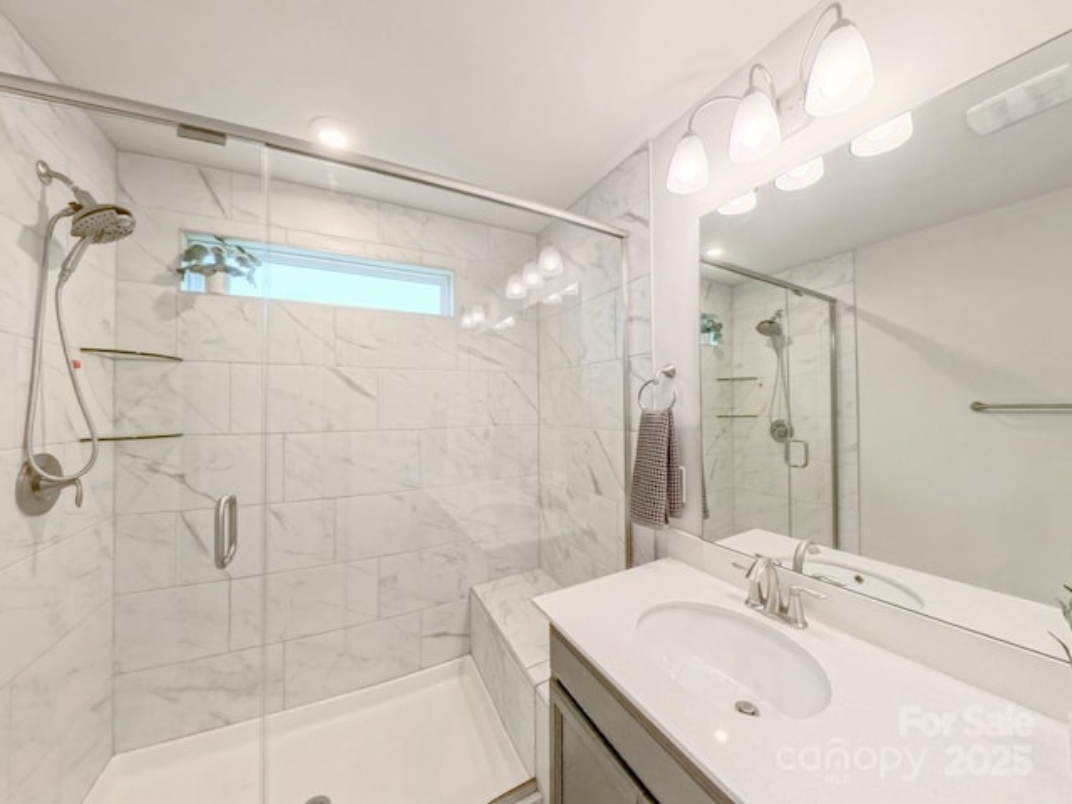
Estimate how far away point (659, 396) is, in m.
1.46
